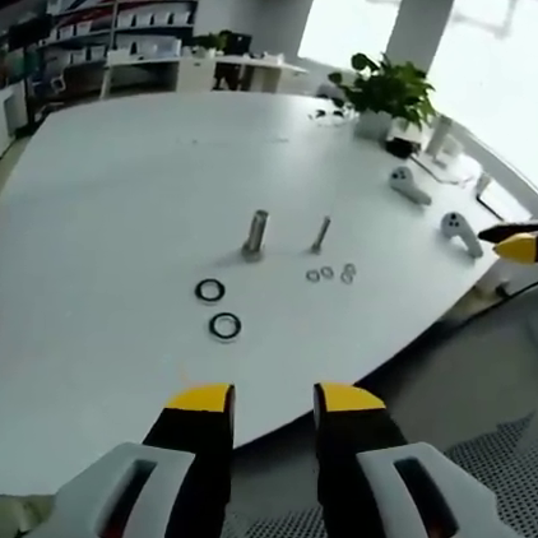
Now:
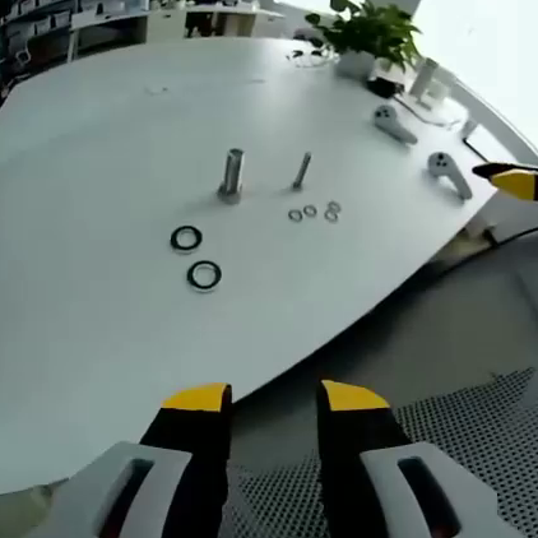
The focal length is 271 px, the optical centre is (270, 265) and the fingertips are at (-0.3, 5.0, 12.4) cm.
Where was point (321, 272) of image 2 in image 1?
[335, 330]
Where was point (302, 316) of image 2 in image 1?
[314, 370]
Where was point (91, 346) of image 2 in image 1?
[108, 377]
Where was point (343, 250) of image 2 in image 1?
[357, 310]
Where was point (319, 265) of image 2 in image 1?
[333, 324]
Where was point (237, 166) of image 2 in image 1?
[262, 226]
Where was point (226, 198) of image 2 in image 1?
[249, 255]
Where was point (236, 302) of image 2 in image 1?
[254, 353]
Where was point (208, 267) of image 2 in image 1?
[229, 319]
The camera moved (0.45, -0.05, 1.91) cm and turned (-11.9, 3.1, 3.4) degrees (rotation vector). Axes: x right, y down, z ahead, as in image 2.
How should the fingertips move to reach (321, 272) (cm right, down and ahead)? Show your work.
Same point in image 1: (335, 330)
Lens distortion: small
Corrected for the turn = (335, 330) rotated by (11.9, -3.1, -3.4) degrees = (320, 269)
Disparity in y = 269 - 272 = -3 px, too small to triangulate
Depth by eye ≈ 30.2 cm
Right of the camera = (x - centre x) × depth / focal length = (321 - 270) × 30.2 / 271 = 5.7 cm
Down from the camera = (y - centre y) × depth / focal length = (272 - 265) × 30.2 / 271 = 0.8 cm
From the fingertips = (right, down, depth) - fingertips = (5.7, 0.8, 30.2) - (-0.3, 5.0, 12.4) = (6.0, -4.2, 17.8) cm
Is that point where the fingertips would close? no
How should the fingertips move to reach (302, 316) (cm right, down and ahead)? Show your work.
Same point in image 1: (314, 370)
Lens distortion: small
Corrected for the turn = (314, 370) rotated by (11.9, -3.1, -3.4) degrees = (301, 307)
Disparity in y = 307 - 316 = -9 px, too small to triangulate
Depth by eye ≈ 26.8 cm
Right of the camera ≈ 3.2 cm
Down from the camera ≈ 5.2 cm
From the fingertips = (right, down, depth) - fingertips = (3.2, 5.2, 26.8) - (-0.3, 5.0, 12.4) = (3.5, 0.2, 14.4) cm
Is that point where the fingertips would close? no
